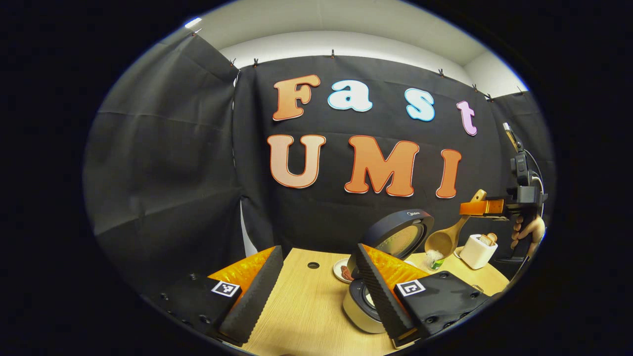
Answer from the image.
Prompt: quick check: the point at (405, 224) or the small white dish at (337, 271) closer to cam?
Response: the point at (405, 224)

Prompt: Which is the far one, the point at (367, 180) or the point at (303, 222)?
Response: the point at (303, 222)

Prompt: how far away is the point at (344, 264) from the small white dish at (337, 271)
Response: approximately 7.2 cm

Prompt: Find the distance between the point at (404, 276) and the camera.
Response: approximately 7.9 cm

Prompt: Between the point at (209, 106) and the point at (294, 231), what's closest to the camera?
Response: the point at (209, 106)

Prompt: How far does the camera sit from the point at (344, 264)?
Response: approximately 67.7 cm

